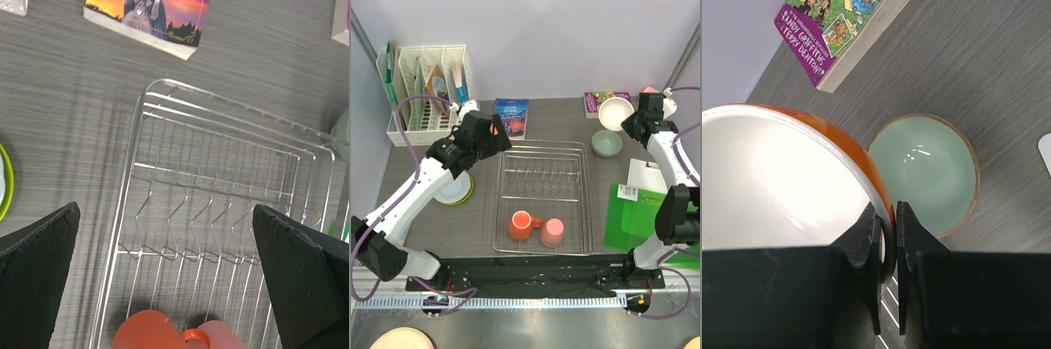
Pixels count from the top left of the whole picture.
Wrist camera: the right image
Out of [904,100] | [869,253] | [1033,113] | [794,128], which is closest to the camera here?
[869,253]

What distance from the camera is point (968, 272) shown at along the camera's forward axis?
32 millimetres

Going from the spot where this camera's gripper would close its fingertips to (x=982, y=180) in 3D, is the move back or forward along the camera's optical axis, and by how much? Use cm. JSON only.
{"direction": "forward", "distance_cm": 14.5}

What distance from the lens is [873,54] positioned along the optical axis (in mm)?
348

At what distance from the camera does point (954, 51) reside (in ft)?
0.974

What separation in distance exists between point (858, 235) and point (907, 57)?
28.0 cm

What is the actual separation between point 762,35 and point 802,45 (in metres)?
0.074

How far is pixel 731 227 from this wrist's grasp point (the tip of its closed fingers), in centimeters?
9.2

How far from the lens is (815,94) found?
0.402 m

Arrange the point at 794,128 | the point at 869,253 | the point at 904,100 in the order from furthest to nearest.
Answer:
the point at 904,100, the point at 794,128, the point at 869,253

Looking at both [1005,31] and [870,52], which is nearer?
[1005,31]

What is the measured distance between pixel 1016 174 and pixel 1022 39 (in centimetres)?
13.0

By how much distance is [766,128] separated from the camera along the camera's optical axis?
0.464 ft

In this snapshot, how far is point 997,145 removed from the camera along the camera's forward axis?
28.3 centimetres

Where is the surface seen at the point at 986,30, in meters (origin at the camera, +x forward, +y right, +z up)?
(0.278, 0.111, 0.146)

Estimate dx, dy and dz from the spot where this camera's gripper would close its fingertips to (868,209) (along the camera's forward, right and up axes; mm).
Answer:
(-25, -11, 2)

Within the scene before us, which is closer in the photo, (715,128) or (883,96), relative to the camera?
(715,128)

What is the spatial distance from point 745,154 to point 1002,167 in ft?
0.777

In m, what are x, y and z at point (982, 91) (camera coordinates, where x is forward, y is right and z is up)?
(0.286, 0.110, 0.085)

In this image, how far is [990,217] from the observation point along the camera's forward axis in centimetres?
29.5

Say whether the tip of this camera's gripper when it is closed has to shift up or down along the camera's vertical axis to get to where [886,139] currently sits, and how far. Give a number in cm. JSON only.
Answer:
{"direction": "up", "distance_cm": 5.3}

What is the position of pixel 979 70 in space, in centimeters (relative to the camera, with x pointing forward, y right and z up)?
(28.5, 10.7, 10.8)

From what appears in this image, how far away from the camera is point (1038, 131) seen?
262 millimetres

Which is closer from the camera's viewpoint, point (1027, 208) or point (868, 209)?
point (868, 209)

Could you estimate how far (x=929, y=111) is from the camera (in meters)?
0.318

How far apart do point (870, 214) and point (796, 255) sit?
0.275 ft

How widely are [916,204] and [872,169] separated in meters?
0.178
